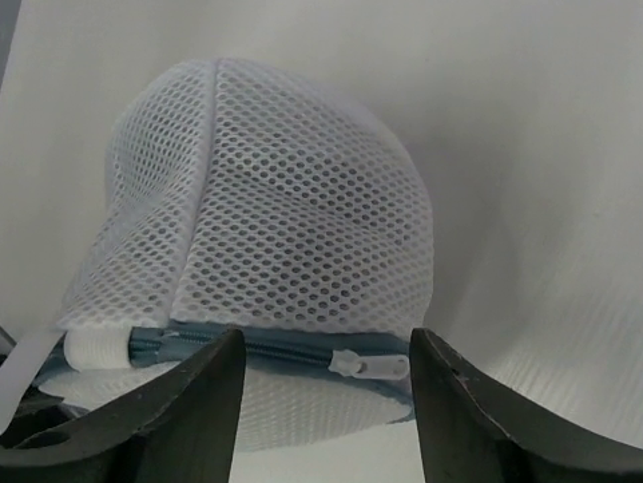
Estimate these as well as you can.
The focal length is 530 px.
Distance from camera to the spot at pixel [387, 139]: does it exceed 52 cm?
No.
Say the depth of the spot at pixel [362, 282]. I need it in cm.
18.2 cm.
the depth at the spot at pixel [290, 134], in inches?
I'd estimate 8.0 in.
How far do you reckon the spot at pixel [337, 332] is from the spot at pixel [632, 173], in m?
About 0.163 m.
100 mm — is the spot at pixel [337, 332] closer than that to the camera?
No.
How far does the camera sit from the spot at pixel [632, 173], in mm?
The spot at pixel [632, 173] sits about 234 mm away.
